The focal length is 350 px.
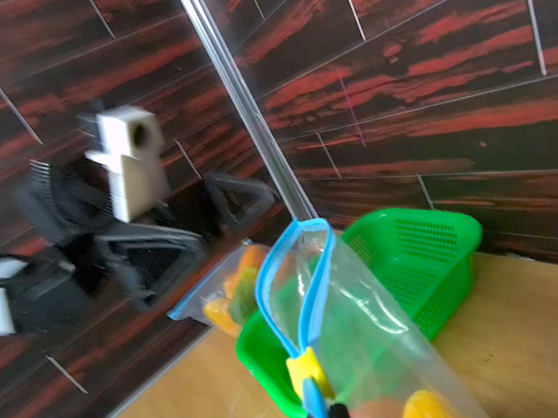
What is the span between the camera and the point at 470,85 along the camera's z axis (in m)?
0.42

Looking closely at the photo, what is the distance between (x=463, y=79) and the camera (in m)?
0.43

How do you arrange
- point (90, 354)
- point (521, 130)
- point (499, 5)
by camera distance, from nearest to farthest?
point (499, 5)
point (521, 130)
point (90, 354)

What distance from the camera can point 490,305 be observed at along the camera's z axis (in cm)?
45.7

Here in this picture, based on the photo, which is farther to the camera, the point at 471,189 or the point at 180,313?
the point at 180,313

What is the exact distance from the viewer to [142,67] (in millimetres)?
840

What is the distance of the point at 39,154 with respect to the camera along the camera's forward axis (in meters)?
0.76

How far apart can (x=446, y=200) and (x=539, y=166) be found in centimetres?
16.8

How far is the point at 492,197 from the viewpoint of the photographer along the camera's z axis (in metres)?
0.49

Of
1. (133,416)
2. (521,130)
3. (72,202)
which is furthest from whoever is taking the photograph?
(133,416)

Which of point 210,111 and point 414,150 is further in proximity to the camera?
point 210,111

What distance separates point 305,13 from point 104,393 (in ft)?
2.82

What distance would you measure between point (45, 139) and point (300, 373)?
0.83 m

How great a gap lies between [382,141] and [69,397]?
83.2cm

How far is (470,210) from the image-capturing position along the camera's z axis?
1.756 feet

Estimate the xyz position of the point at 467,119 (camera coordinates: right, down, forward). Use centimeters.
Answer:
(26.2, -11.4, 45.2)

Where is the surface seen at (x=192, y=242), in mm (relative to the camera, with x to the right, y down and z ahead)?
(-61, 24, 262)

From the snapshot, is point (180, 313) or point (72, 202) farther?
point (180, 313)

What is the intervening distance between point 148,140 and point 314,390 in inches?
10.03

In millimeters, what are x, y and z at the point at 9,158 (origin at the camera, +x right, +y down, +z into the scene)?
(-512, -88, 740)

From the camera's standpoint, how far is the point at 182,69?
0.88m

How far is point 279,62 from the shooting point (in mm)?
721

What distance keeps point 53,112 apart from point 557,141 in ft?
2.88
